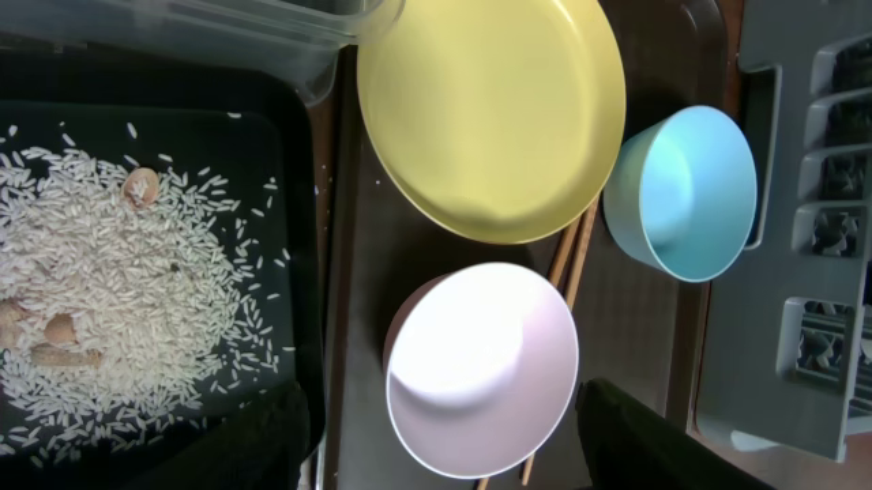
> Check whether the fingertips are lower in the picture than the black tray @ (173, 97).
Yes.
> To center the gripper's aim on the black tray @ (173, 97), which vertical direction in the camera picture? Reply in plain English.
It's up.
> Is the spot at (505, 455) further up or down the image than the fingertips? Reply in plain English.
In the image, the spot at (505, 455) appears further down.
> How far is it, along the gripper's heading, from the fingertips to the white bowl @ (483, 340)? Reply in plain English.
Approximately 15.9 cm.
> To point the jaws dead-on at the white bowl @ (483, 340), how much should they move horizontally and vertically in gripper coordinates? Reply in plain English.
It's 2.8 cm to the right and 10.9 cm down in the gripper's frame.
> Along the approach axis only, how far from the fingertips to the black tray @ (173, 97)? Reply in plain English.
Around 14.3 cm forward.
